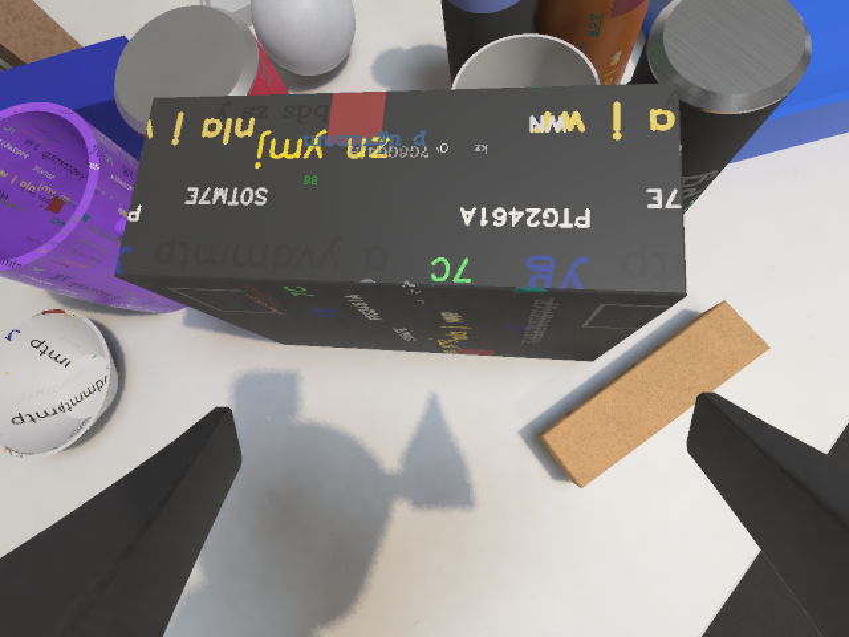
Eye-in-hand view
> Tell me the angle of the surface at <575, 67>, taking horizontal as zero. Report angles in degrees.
about 89°
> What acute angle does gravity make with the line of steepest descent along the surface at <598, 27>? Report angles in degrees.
about 0°
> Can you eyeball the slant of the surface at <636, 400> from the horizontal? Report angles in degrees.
about 0°
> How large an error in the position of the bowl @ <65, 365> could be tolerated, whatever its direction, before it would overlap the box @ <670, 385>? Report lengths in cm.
about 24.5 cm
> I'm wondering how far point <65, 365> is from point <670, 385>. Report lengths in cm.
about 37.0 cm
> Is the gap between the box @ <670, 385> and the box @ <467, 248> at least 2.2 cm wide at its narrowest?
no
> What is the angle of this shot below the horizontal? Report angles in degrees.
about 75°
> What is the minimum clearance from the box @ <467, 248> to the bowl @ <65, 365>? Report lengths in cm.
about 9.2 cm
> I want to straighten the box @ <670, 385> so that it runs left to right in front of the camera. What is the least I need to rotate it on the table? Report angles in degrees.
about 35°
